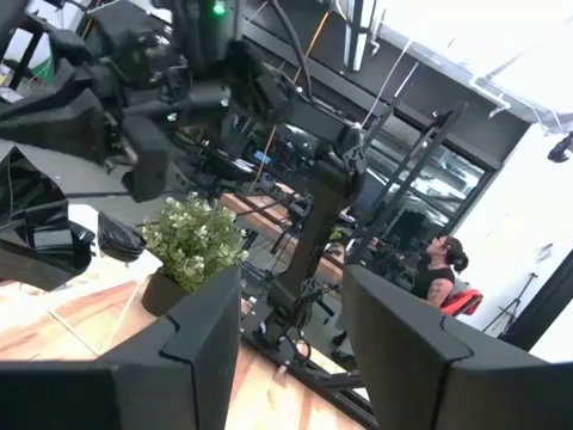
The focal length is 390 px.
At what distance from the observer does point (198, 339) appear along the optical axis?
0.208 feet

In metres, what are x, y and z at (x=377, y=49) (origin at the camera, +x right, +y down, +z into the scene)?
(1.013, -1.848, 4.406)

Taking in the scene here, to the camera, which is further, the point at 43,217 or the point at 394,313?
the point at 43,217

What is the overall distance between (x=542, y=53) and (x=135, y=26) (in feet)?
13.95

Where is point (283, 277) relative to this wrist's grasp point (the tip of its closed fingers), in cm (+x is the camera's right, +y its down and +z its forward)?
(-0.9, 10.0, 63.5)

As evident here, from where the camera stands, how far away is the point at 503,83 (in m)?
4.15

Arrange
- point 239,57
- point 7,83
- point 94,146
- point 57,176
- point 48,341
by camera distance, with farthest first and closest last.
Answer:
point 7,83 > point 57,176 > point 48,341 > point 239,57 > point 94,146

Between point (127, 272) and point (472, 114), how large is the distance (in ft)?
15.15

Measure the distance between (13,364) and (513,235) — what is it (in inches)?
178.49

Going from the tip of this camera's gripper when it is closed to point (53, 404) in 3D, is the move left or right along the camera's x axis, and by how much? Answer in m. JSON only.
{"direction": "left", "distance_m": 0.024}

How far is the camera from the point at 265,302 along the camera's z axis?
78.9 cm

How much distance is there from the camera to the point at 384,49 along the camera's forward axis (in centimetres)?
439.0

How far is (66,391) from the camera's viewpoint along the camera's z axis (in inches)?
1.33

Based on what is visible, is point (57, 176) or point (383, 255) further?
point (57, 176)

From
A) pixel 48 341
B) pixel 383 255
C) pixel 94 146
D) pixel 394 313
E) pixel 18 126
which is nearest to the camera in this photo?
pixel 394 313

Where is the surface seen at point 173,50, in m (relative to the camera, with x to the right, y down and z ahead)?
(-0.099, -0.144, 0.334)

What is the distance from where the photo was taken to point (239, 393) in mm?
602

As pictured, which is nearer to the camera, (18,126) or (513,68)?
(18,126)

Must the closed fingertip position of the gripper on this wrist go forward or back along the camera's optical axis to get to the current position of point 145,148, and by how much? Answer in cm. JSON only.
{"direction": "forward", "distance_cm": 17.6}

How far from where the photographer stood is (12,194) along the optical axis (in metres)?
0.28

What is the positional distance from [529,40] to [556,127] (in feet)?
3.19

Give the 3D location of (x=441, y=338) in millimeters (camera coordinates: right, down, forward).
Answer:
(26, 21, 67)

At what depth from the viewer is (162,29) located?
1.059 ft

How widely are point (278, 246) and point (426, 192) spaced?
2.95m

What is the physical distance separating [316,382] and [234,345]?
0.72 m

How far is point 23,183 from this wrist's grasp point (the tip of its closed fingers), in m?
0.28

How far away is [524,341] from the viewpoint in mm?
681
